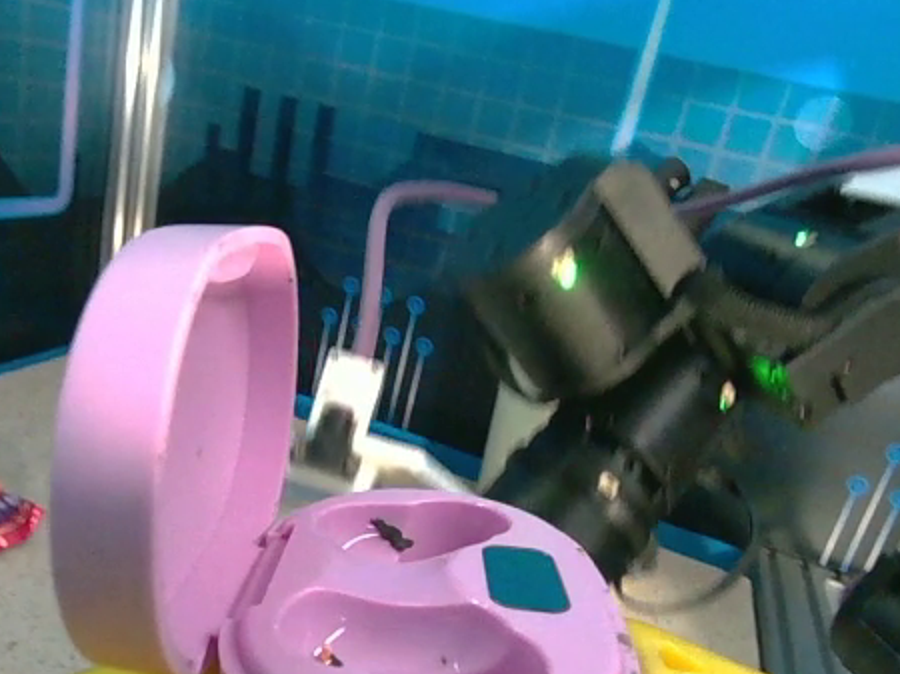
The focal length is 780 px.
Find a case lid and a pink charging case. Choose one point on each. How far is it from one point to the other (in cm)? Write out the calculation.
Case lid: pixel (215, 459), depth ≈ 8.5 cm
Pink charging case: pixel (429, 667), depth ≈ 7.4 cm
Difference in the image plane ≈ 3.0 cm
Depth difference = 8.5 - 7.4 = 1.1 cm
Straight-line distance = sqrt(difference in the image plane^2 + depth difference^2) = sqrt(3.0^2 + 1.1^2) = 3.2 cm
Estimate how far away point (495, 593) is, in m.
0.077
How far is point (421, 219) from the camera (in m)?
0.775
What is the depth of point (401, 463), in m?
0.276
